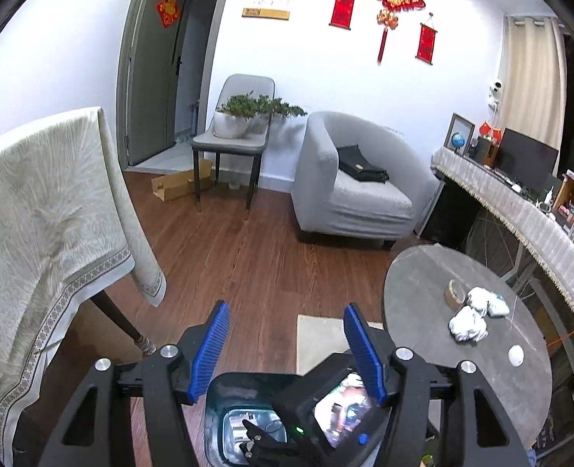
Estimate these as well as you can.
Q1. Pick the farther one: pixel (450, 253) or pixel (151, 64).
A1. Pixel (151, 64), I'd say.

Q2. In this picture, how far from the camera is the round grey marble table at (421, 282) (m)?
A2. It's roughly 0.356 metres from the lens.

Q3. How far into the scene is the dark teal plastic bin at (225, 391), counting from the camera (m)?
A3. Its depth is about 0.452 metres.

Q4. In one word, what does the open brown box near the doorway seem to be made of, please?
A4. Cardboard

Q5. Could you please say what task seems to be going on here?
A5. The gripper seems to be reaching into or over an open container on the floor.

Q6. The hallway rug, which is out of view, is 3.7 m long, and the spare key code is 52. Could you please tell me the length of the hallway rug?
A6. It is 3.7 m.

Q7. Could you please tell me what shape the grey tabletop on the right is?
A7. The grey tabletop is rounded.

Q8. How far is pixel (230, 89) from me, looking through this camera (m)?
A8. Looks like 1.308 metres.

